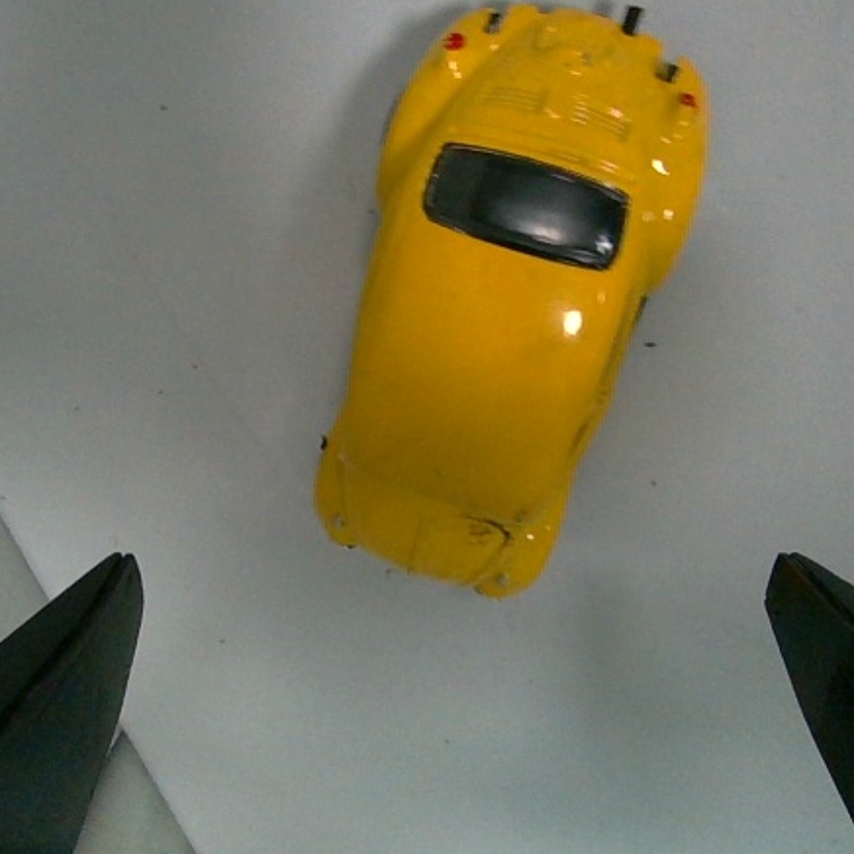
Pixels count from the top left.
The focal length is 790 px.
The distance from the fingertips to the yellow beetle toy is three centimetres.
